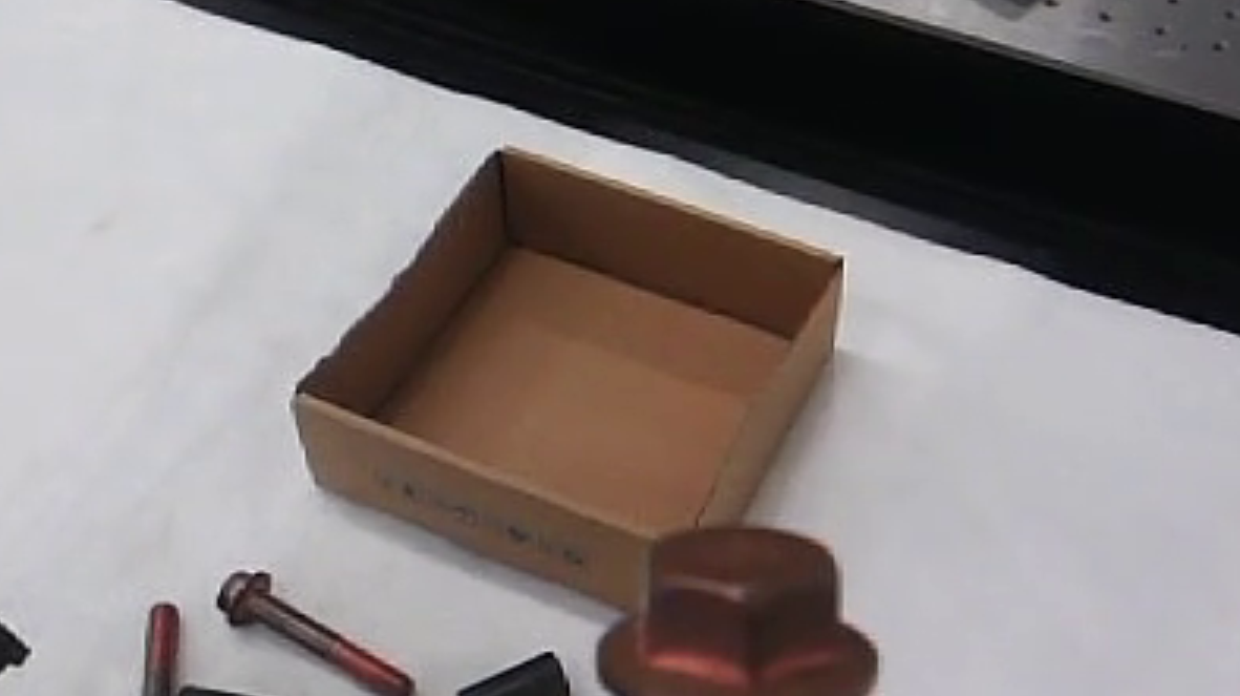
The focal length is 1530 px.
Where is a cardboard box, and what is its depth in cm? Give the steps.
Position in the image: (489, 496)
Edge pixels: (383, 297), (778, 452)
Span in pixels = sqrt((778 - 383)^2 + (452 - 297)^2) = 424 px
True span: about 16.1 cm
Distance = focal length * true span / span in pixels = 1530 * 16.1 / 424 = 58.1 cm
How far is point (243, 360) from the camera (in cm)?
61.8
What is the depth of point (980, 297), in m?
0.652
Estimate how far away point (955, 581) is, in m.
0.561
